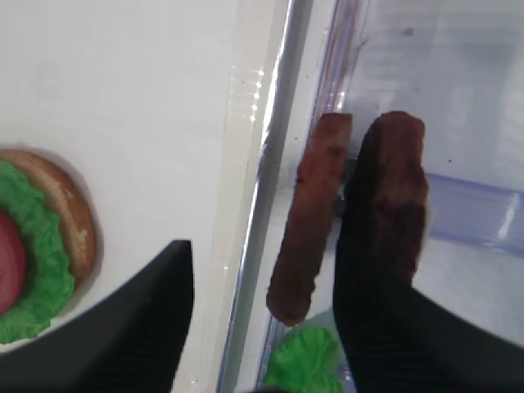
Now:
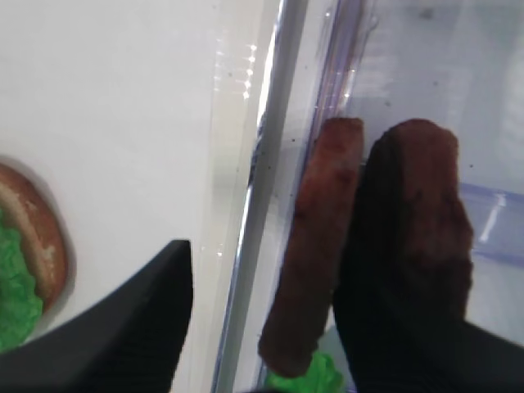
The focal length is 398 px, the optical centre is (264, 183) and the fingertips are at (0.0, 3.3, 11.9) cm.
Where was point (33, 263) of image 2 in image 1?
[69, 243]
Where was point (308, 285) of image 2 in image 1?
[307, 232]
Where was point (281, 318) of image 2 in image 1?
[285, 261]
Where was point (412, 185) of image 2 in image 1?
[384, 153]
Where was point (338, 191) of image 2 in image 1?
[330, 161]
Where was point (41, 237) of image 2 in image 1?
[76, 221]
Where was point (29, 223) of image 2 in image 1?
[67, 208]
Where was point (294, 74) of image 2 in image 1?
[297, 82]
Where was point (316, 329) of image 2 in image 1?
[313, 269]
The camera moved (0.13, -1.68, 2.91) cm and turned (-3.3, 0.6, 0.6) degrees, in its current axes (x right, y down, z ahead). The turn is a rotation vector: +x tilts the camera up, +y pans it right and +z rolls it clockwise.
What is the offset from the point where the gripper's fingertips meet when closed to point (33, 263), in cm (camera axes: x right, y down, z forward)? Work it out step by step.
Same point in image 1: (69, 243)
Lens distortion: small
With the camera's turn undone = (69, 243) rotated by (3.3, -0.6, -0.6) degrees = (66, 222)
Shift in y = 222 - 263 = -41 px
Pixels from centre = 222 - 183 = 39 px
Depth = (focal length * move down - pixels from centre * move ahead) / shift = (398 * (-1.68) - 39 * 2.91) / (-41) = (-668.64 - 113.49) / (-41) = -782.13 / (-41) = 19.1 cm
Right of the camera: about -10.9 cm
Down from the camera: about 3.8 cm
Offset = (right, down, depth) - fingertips = (-10.9, 3.8, 19.1) - (0.0, 3.3, 11.9) = (-10.9, 0.5, 7.2) cm
Between the fingers? no
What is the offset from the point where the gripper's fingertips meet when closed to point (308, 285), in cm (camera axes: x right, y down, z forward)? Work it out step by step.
Same point in image 1: (307, 232)
Lens distortion: small
With the camera's turn undone = (307, 232) rotated by (3.3, -0.6, -0.6) degrees = (303, 208)
Shift in y = 208 - 285 = -77 px
Pixels from centre = 208 - 183 = 25 px
Depth = (focal length * move down - pixels from centre * move ahead) / shift = (398 * (-1.68) - 25 * 2.91) / (-77) = (-668.64 - 72.75) / (-77) = -741.39 / (-77) = 9.6 cm
Right of the camera = (x - centre x) * depth / focal length = (308 - 264) * 9.6 / 398 = 1.1 cm
Down from the camera = (y - centre y) * depth / focal length = (285 - 183) * 9.6 / 398 = 2.5 cm
Offset = (right, down, depth) - fingertips = (1.1, 2.5, 9.6) - (0.0, 3.3, 11.9) = (1.1, -0.8, -2.3) cm
Between the fingers? maybe
